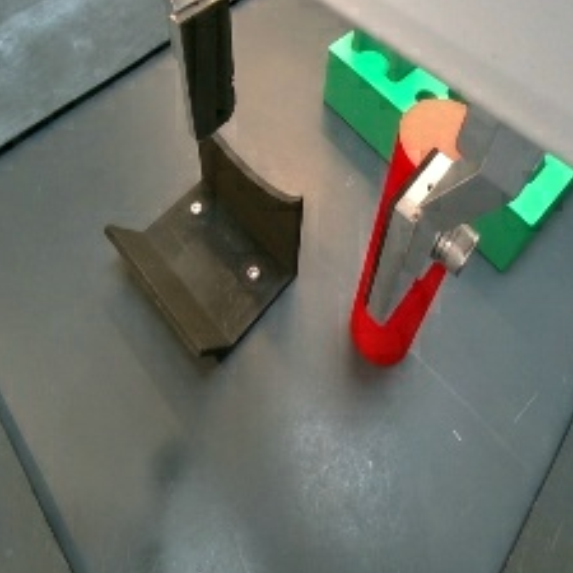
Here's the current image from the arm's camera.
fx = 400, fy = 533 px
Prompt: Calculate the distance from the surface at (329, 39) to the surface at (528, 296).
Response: Around 31.8 cm.

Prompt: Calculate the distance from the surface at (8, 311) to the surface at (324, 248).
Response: Around 27.0 cm.

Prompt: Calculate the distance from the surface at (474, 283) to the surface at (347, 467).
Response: Around 16.8 cm.

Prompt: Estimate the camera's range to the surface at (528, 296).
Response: Around 34.5 cm.

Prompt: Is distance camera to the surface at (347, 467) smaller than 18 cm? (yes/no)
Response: No.

